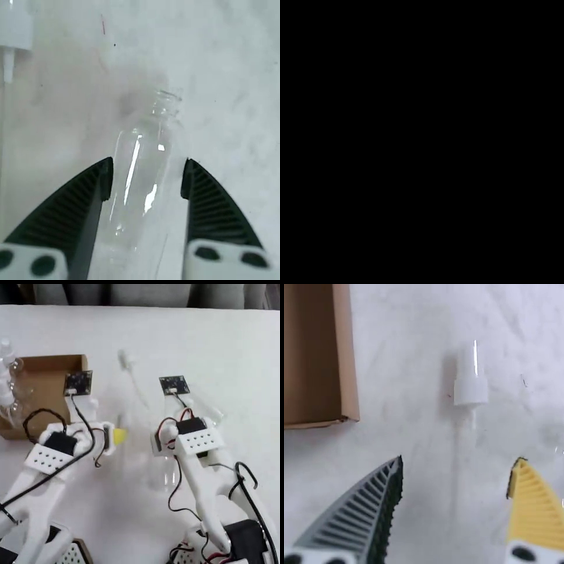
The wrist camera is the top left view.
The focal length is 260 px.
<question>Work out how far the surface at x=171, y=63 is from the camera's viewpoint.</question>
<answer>About 143 millimetres</answer>
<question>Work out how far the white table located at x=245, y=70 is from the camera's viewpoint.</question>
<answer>About 143 millimetres</answer>
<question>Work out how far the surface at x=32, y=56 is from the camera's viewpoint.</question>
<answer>About 146 millimetres</answer>
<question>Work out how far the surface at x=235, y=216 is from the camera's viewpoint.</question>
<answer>About 96 millimetres</answer>
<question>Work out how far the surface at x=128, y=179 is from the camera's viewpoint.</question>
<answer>About 162 millimetres</answer>
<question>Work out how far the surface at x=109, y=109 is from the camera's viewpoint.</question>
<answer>About 151 millimetres</answer>
